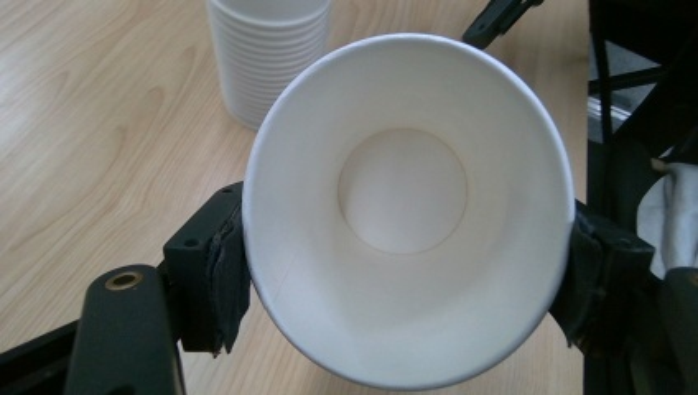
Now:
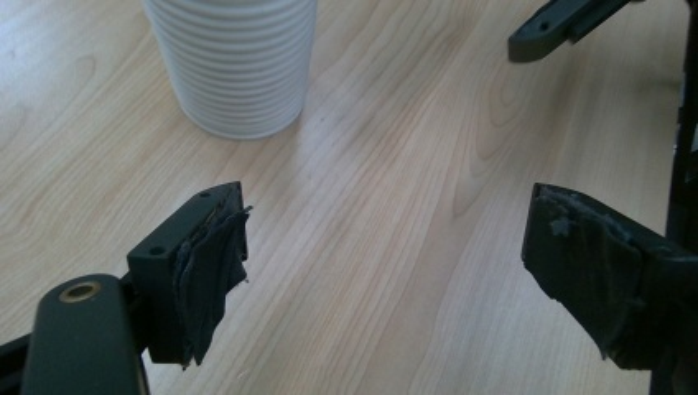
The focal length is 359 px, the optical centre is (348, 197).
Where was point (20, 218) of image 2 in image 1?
[141, 202]
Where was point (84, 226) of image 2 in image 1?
[185, 202]
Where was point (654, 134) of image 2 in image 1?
[573, 94]
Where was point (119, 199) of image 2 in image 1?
[203, 182]
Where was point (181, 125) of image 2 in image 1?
[234, 128]
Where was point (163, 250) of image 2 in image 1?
on the gripper
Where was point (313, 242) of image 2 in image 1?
hidden
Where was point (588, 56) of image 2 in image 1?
[518, 43]
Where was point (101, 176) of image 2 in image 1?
[187, 169]
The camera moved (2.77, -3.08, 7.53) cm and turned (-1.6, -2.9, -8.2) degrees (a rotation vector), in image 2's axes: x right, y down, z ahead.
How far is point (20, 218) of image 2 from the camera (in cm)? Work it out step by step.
Match in image 1: (141, 202)
Lens distortion: small
Without the rotation = (141, 202) rotated by (1.6, 2.9, 8.2) degrees = (166, 164)
Disparity in x = 166 - 20 = 146 px
Pixels from centre = 166 - 348 = -182 px
Depth = (focal length · move right - pixels from centre · move ahead) / disparity = (359 · 2.77 - (-182) · 7.53) / 146 = (994.43 - (-1370.46)) / 146 = 2364.89 / 146 = 16.2 cm
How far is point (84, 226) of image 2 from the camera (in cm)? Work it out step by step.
Match in image 1: (185, 202)
Lens distortion: small
Without the rotation = (185, 202) rotated by (1.6, 2.9, 8.2) degrees = (208, 170)
Disparity in x = 208 - 84 = 124 px
Pixels from centre = 208 - 348 = -140 px
Depth = (focal length · move right - pixels from centre · move ahead) / disparity = (359 · 2.77 - (-140) · 7.53) / 124 = (994.43 - (-1054.2)) / 124 = 2048.63 / 124 = 16.5 cm
